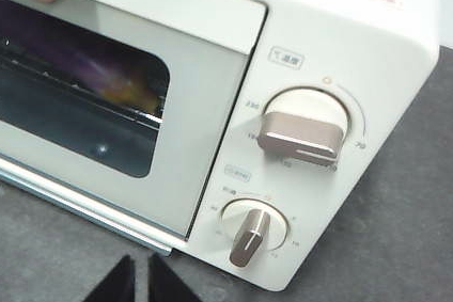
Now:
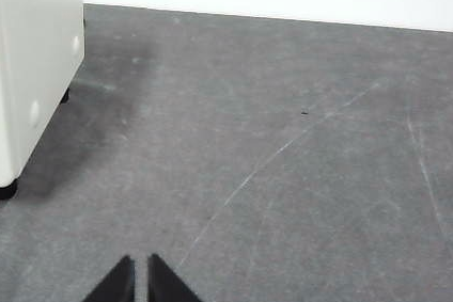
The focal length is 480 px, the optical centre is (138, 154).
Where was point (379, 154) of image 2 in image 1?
out of view
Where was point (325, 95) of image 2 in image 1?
out of view
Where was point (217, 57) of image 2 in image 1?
out of view
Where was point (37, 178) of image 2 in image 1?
hidden
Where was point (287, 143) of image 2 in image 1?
out of view
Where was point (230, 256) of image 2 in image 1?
out of view
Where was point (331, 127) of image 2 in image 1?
out of view
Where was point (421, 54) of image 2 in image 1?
out of view
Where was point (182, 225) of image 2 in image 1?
out of view
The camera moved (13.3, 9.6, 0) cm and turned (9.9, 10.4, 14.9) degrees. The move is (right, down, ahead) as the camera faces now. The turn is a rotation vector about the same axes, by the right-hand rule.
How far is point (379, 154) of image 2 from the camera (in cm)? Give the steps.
Match in image 1: out of view, so can't triangulate
Depth ~ 38.6 cm
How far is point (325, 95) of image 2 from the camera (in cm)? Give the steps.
Match in image 1: out of view, so can't triangulate
Depth ~ 47.1 cm
